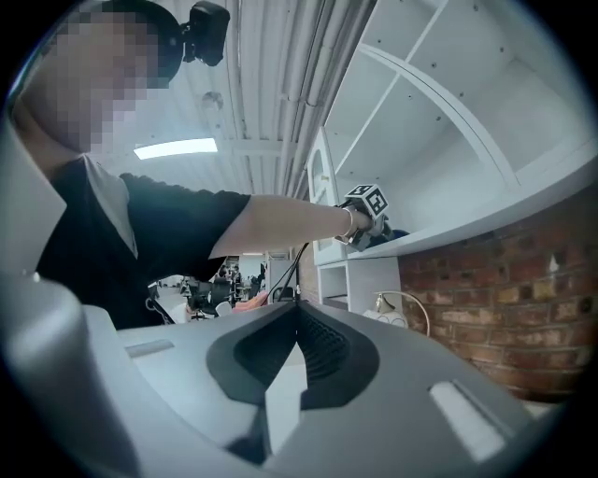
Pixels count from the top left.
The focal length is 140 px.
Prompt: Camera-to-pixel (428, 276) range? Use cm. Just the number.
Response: 39.6

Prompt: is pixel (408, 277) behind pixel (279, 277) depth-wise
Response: no

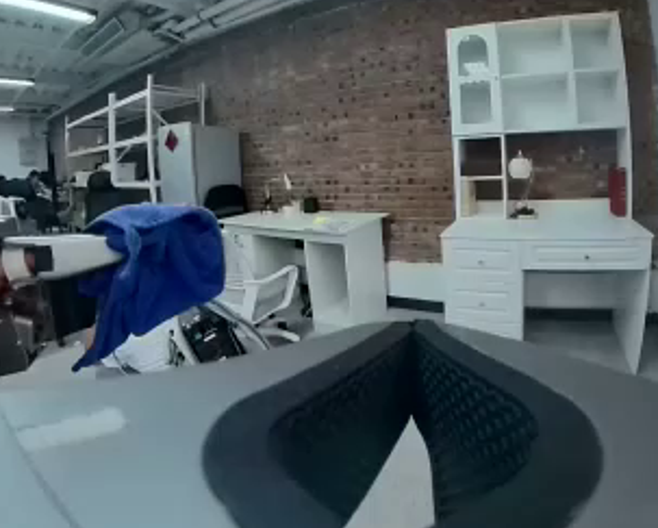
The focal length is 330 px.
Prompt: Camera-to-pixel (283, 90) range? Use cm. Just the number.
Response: 264.4

